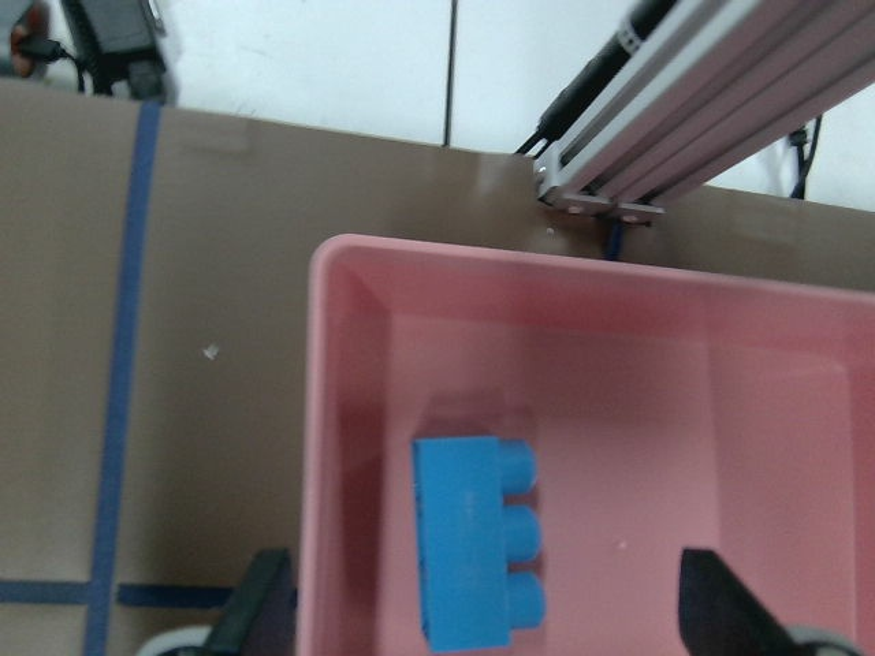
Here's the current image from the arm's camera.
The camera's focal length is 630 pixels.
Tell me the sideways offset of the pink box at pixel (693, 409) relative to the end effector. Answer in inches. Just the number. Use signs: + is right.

+5.0

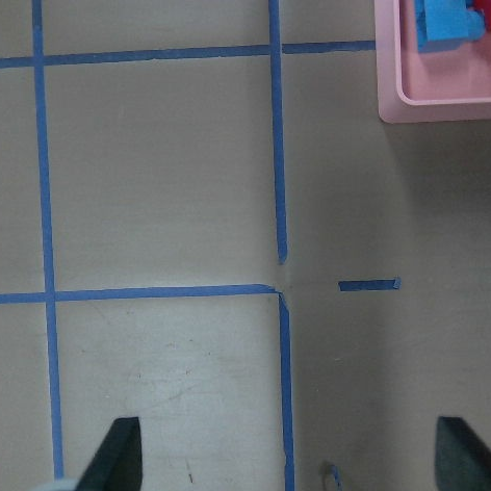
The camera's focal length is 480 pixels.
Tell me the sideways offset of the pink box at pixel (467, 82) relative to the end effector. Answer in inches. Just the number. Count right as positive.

+7.7

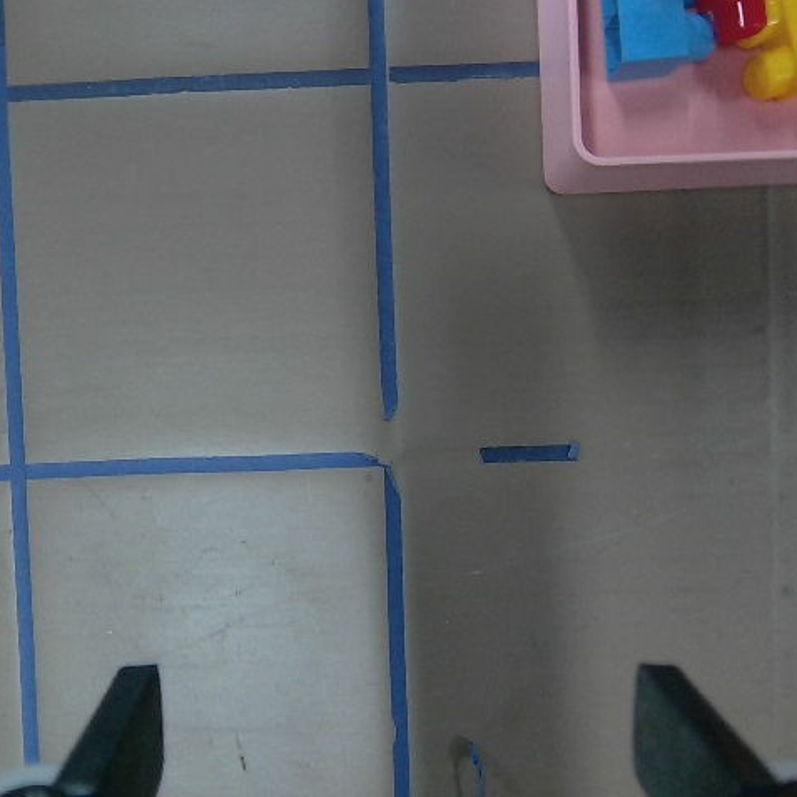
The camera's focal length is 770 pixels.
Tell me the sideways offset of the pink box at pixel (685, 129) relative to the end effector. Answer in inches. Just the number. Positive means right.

+7.7

